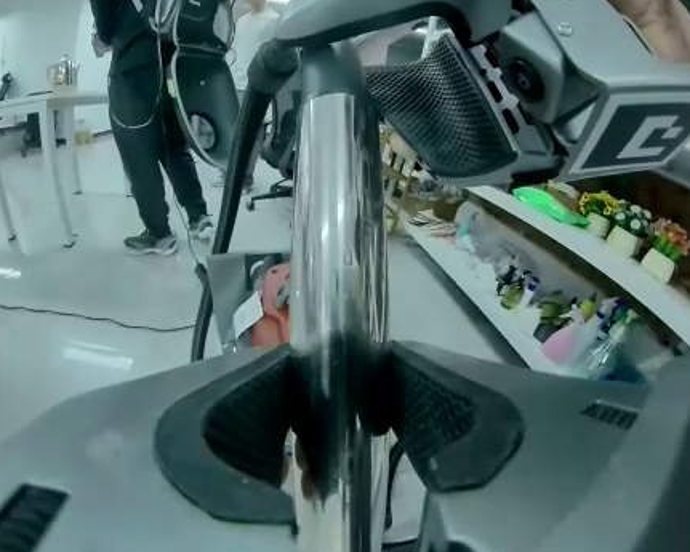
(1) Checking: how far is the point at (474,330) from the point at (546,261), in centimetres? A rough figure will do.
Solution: 62 cm
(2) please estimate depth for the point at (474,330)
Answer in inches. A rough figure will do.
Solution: 42 in
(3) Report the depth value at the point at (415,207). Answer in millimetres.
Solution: 1529 mm
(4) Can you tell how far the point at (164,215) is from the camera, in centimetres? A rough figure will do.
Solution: 98 cm
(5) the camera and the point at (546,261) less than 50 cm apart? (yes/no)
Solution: no
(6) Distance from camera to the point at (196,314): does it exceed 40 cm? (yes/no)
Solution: yes
